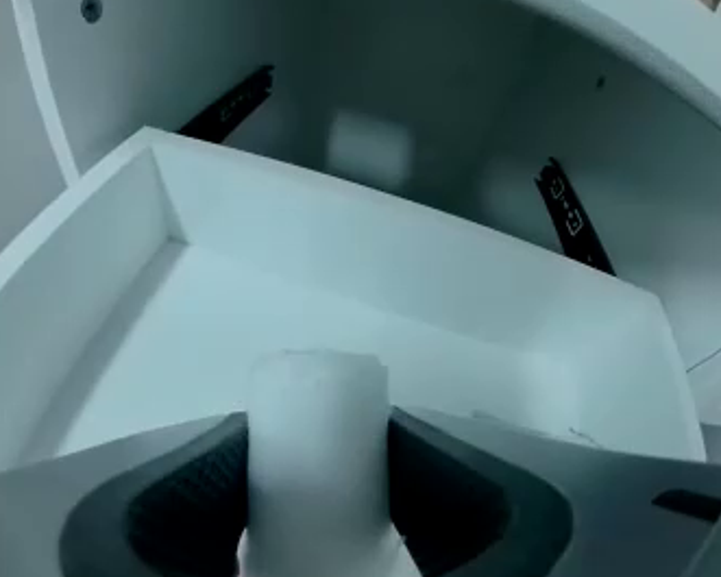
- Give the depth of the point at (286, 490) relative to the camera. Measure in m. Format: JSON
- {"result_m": 0.083}
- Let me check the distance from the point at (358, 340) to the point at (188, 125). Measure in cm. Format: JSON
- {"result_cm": 19.8}
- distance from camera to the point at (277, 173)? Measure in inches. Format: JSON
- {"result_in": 6.5}
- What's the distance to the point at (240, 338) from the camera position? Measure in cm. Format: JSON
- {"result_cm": 17.7}
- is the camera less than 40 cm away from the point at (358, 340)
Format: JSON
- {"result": true}
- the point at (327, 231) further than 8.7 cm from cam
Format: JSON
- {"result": true}
